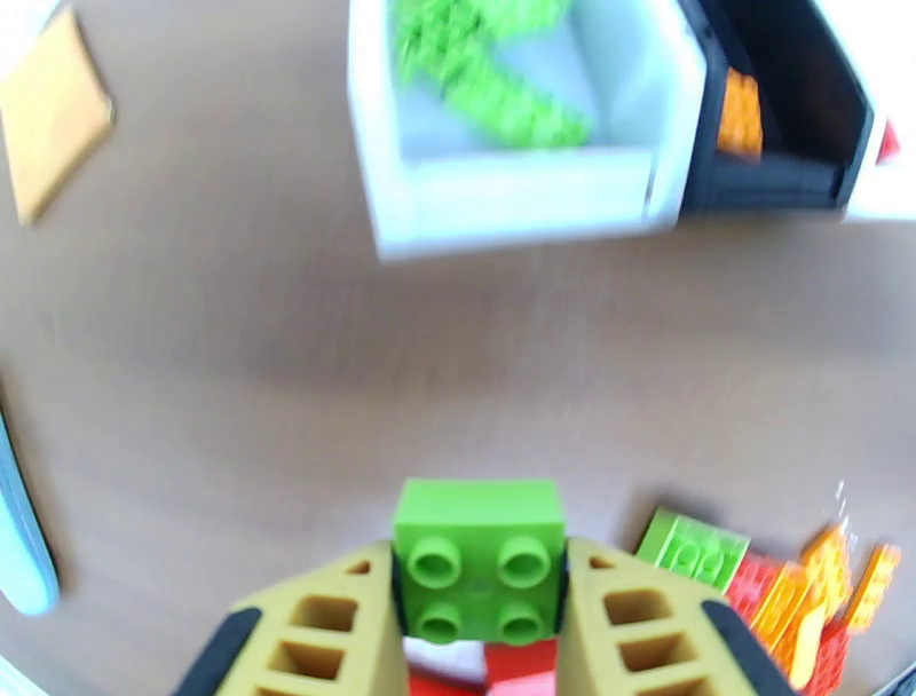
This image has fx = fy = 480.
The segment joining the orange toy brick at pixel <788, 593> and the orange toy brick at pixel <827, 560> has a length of 4.8 cm.
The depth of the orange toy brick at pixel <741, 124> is 19.3 cm.
